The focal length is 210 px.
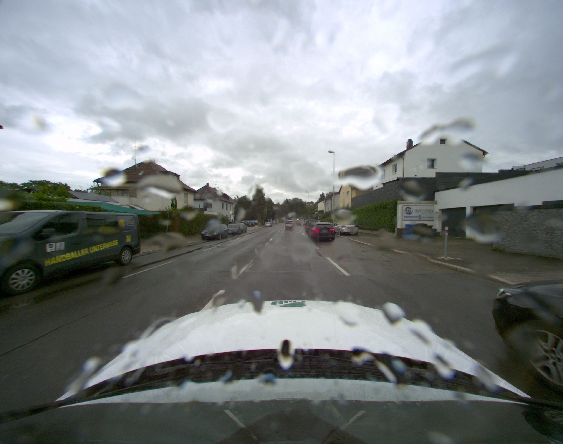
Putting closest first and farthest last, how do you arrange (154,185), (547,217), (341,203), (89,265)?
(89,265)
(547,217)
(154,185)
(341,203)

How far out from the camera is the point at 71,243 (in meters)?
5.78

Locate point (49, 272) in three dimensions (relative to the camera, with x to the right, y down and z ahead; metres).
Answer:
(-5.82, 1.25, 5.20)

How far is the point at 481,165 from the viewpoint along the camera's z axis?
2426 cm

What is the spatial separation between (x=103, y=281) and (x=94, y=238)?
155 centimetres

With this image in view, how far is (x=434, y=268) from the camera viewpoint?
654 centimetres

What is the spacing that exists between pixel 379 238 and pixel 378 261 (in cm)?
1015

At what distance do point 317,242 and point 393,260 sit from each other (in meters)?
7.87

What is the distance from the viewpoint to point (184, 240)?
18.1m

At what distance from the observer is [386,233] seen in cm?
1910

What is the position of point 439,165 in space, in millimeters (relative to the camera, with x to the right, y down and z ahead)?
(17828, -6346, 24373)

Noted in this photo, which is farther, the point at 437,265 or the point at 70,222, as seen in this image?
the point at 437,265

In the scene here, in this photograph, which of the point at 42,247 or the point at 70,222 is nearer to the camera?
the point at 42,247

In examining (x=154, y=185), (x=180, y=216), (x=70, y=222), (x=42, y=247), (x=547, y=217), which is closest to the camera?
(x=42, y=247)

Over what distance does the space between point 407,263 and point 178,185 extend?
1216 inches

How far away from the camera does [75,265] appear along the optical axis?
5.90 meters

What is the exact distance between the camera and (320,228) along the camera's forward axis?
1570cm

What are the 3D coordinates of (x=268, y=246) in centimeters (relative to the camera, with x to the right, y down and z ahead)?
(-107, 162, 1355)

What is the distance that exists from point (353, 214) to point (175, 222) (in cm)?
2044

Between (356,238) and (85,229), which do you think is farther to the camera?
(356,238)

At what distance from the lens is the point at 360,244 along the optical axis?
13301mm

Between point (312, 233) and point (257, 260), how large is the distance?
8038mm

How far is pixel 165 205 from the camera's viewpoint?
90.5ft
